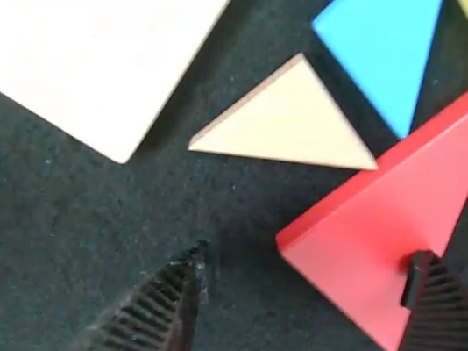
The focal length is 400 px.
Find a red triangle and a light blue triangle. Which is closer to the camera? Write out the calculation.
Red triangle: at (388, 227), depth ~ 11.4 cm
Light blue triangle: at (388, 43), depth ~ 9.1 cm
Comparison: 9.1 < 11.4
Closer: light blue triangle
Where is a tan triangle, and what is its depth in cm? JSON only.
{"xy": [287, 122], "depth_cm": 9.8}
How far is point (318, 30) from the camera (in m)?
0.09
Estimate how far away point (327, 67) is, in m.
0.10
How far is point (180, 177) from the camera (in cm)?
11.3
